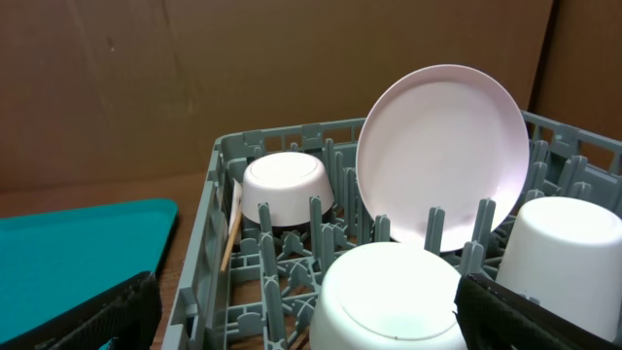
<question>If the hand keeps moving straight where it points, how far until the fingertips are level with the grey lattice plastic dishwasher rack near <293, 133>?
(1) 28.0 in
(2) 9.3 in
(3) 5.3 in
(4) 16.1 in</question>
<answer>4</answer>
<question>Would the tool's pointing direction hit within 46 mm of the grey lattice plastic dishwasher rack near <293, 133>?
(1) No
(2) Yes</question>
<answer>1</answer>
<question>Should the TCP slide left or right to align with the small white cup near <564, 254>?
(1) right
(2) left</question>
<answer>1</answer>
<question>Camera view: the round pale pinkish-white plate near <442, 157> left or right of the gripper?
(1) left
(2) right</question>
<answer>2</answer>
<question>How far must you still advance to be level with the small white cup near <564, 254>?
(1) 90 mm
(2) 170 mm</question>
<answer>1</answer>
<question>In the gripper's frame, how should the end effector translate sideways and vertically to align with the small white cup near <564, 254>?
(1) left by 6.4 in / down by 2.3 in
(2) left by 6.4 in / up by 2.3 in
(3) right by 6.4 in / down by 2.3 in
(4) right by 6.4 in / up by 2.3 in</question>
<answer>3</answer>
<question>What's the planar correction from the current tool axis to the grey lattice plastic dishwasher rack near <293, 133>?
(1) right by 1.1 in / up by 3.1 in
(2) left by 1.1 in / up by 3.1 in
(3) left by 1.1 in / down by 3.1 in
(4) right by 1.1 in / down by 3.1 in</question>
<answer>3</answer>
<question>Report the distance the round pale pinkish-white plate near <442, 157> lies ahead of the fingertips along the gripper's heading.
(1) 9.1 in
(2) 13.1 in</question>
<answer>1</answer>
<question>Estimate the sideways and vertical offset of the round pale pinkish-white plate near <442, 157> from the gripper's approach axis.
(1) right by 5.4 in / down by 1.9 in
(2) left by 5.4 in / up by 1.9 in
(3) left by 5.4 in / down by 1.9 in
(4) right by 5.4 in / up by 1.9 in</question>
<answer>1</answer>
